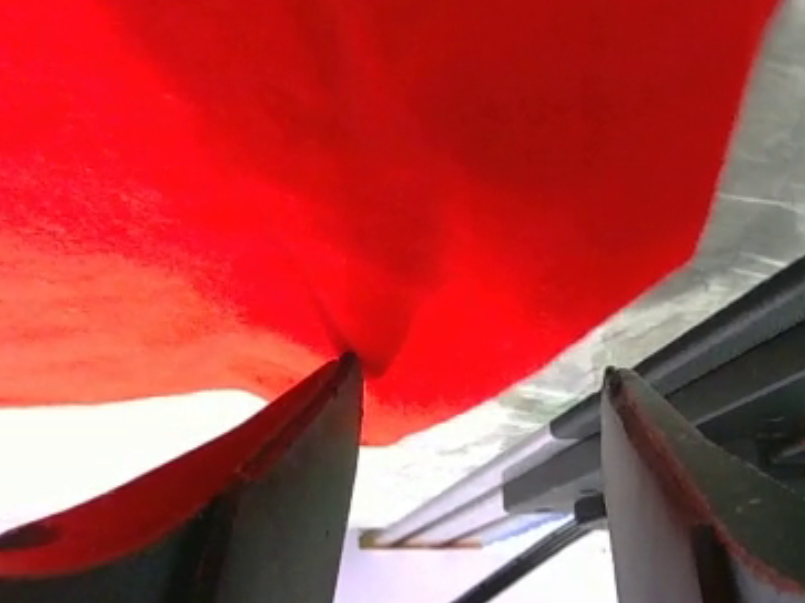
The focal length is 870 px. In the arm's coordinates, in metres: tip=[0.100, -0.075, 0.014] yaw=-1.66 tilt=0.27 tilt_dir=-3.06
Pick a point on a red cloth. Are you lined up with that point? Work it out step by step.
Red cloth: at (238, 63)
Going straight down, the gripper lands at: (478, 363)
Error right in the picture ~ -0.021 m
Error up in the picture ~ 0.074 m
Picture right, in the arm's axes = (cos(yaw), sin(yaw)) = (cos(-1.66), sin(-1.66)) = (-0.089, -0.996)
Picture up, in the arm's axes = (-sin(yaw), cos(yaw)) = (0.996, -0.089)
Move = error right * picture right + error up * picture up = -0.021 * (-0.089, -0.996) + 0.074 * (0.996, -0.089) = (0.076, 0.014) m
New position = tip + move = (0.100, -0.075) + (0.076, 0.014) = (0.176, -0.061) m
Distance to move = sqrt(0.076**2 + 0.014**2) = 0.077 m
Lined up (within 0.02 m)? 0.077 >= 0.02, so no
